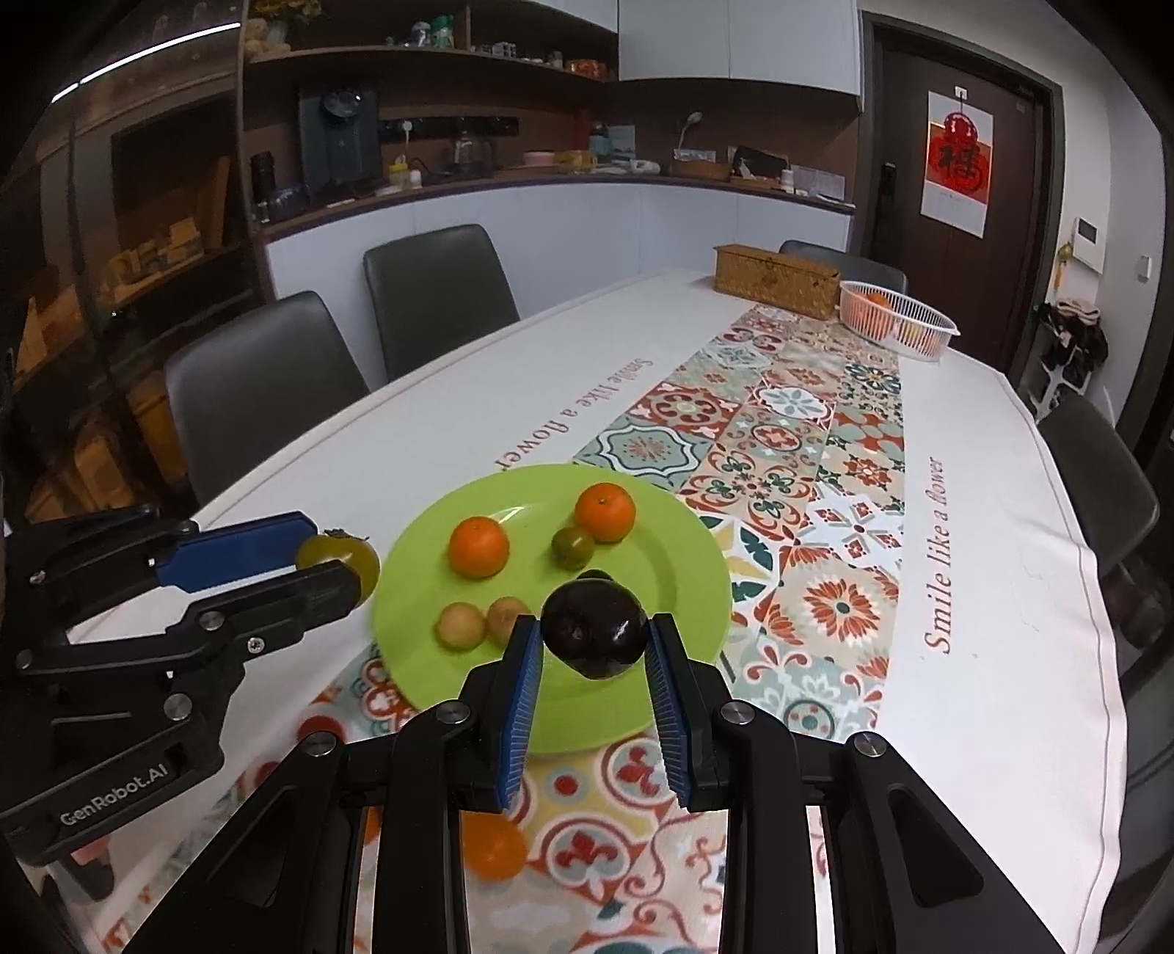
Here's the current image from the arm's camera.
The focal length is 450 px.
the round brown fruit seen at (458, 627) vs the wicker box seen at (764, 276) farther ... the wicker box
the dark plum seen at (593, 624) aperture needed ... 2.8 centimetres
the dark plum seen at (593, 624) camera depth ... 10.7 centimetres
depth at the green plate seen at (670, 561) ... 28.6 centimetres
